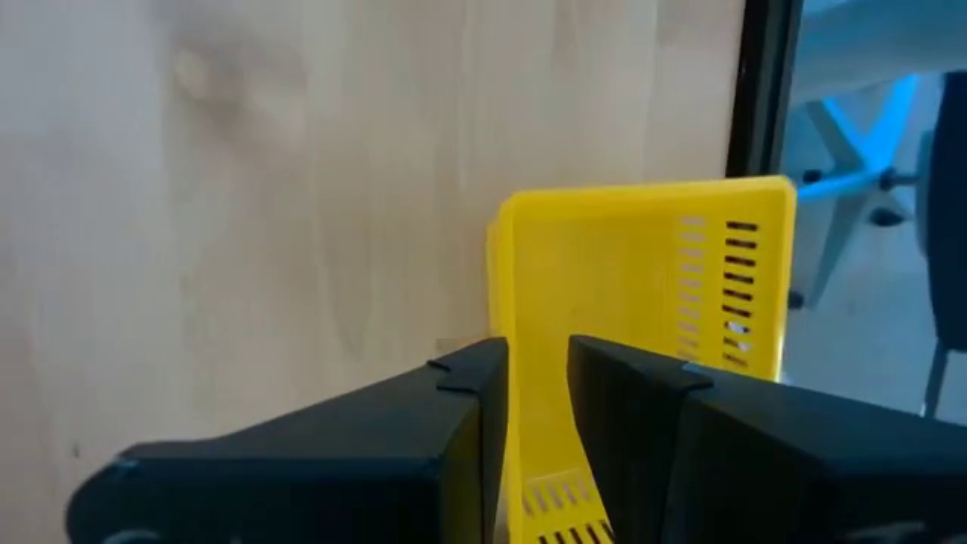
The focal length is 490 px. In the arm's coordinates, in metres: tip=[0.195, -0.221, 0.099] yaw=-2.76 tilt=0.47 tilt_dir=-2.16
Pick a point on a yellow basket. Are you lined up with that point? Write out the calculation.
Yellow basket: pixel (645, 265)
Spot straight below the gripper: (414, 300)
Offset right in the image ≈ 0.117 m
Offset up in the image ≈ 0.011 m
Image right, in the arm's axes = (cos(yaw), sin(yaw)) = (cos(-2.76), sin(-2.76)) = (-0.928, -0.372)
Image up, in the arm's axes = (-sin(yaw), cos(yaw)) = (0.372, -0.928)
Move = offset right * image right + offset up * image up = 0.117 * (-0.928, -0.372) + 0.011 * (0.372, -0.928) = (-0.104, -0.054) m
New position = tip + move = (0.195, -0.221) + (-0.104, -0.054) = (0.091, -0.275) m
Length of the move = sqrt((-0.104)^2 + (-0.054)^2) = 0.117 m
Lined up (within 0.02 m)? 0.117 >= 0.02, so no
